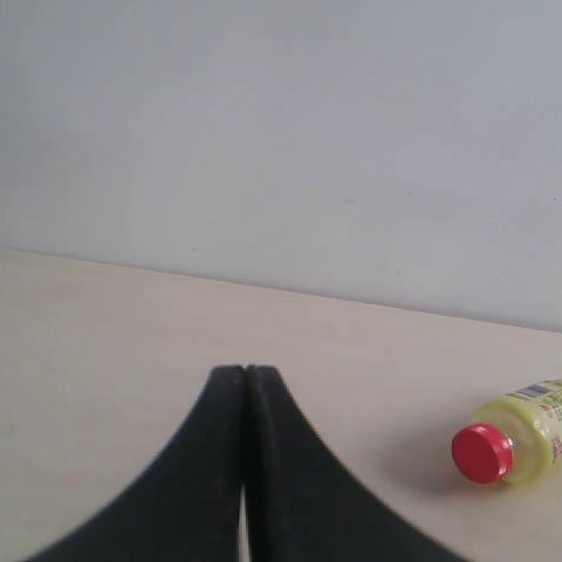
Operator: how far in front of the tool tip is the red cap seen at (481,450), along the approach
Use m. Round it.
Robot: 0.25 m
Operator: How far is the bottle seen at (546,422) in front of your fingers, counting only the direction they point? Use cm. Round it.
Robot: 27 cm
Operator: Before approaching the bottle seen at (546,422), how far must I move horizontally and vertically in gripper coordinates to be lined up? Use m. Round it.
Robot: right: 0.23 m and down: 0.20 m
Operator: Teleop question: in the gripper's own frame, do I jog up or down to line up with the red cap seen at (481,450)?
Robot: down
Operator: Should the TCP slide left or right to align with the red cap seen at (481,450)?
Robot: right
